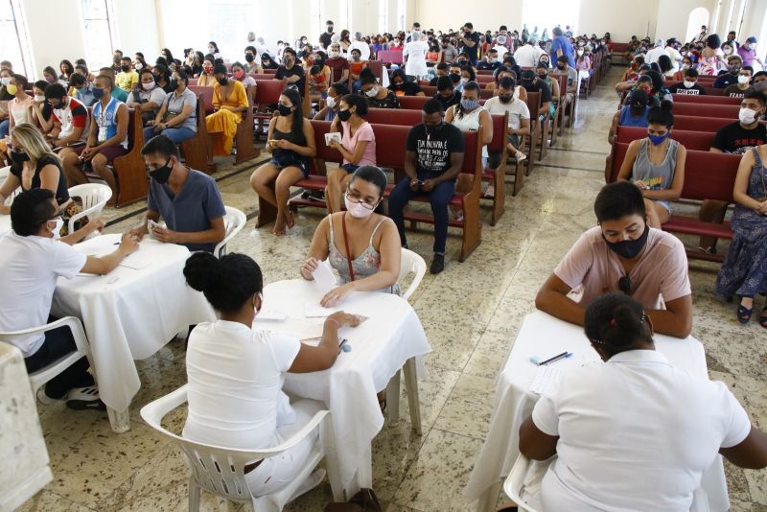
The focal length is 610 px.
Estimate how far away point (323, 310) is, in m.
2.40
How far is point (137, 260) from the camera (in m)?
3.02
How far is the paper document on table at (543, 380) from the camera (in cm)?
193.3
